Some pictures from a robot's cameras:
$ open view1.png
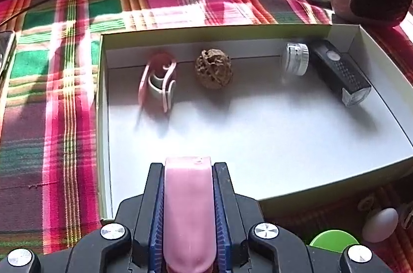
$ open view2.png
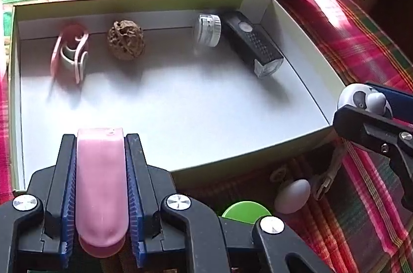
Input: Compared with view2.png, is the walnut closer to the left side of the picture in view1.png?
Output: no
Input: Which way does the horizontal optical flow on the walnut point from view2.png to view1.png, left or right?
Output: right
